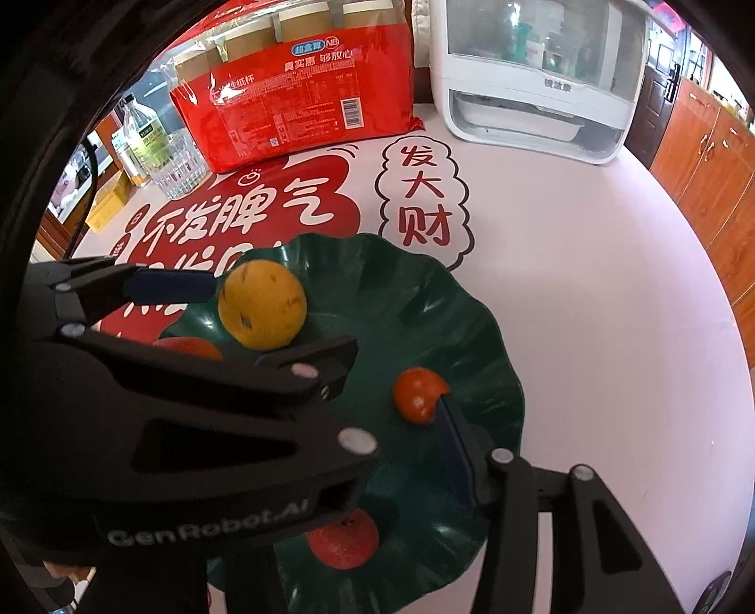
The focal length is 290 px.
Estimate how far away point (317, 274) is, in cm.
18.8
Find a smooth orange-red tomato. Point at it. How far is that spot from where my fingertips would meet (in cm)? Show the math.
Where the fingertips would meet: at (381, 404), depth ≈ 12.9 cm
Smooth orange-red tomato: at (418, 395), depth ≈ 13.8 cm
Ahead = object depth - fingertip depth = 13.8 - 12.9 = 0.9 cm
Right of the fingertips ≈ 1.8 cm
Down from the fingertips ≈ -0.2 cm
Straight-line distance = √(ahead² + right² + down²) = √(0.9² + 1.8² + (-0.2)²) = 2.0 cm
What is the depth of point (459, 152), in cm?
27.4
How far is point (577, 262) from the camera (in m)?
0.19
